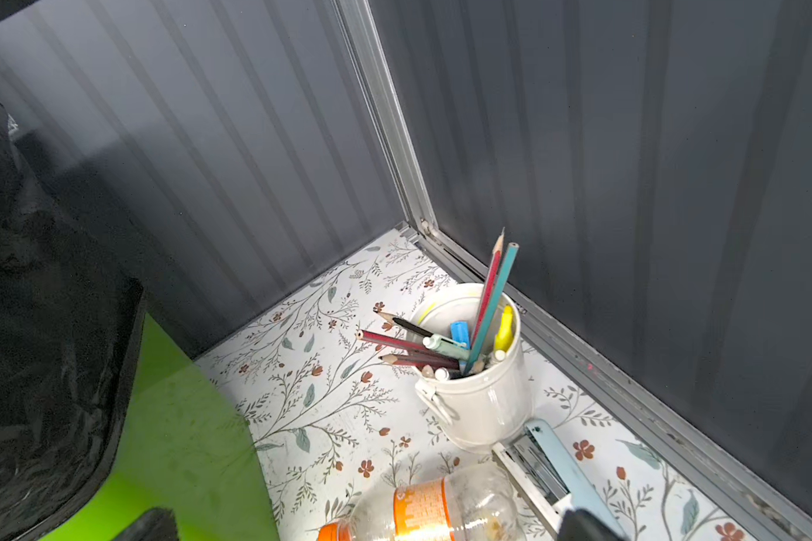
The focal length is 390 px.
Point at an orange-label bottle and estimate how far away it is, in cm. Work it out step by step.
Position in the image: (425, 537)
Opposite edges: (395, 534), (450, 523)
Size in the image = √((450 - 395)² + (534 - 523)²) = 56 px
Real size ≈ 4.1 cm
Depth = focal length × real size / size in the image = 390 × 4.1 / 56 = 28.6 cm
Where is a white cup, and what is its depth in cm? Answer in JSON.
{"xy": [480, 405], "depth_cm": 30.6}
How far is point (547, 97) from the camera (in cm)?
29.0
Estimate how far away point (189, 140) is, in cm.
50.4
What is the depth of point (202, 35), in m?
0.458
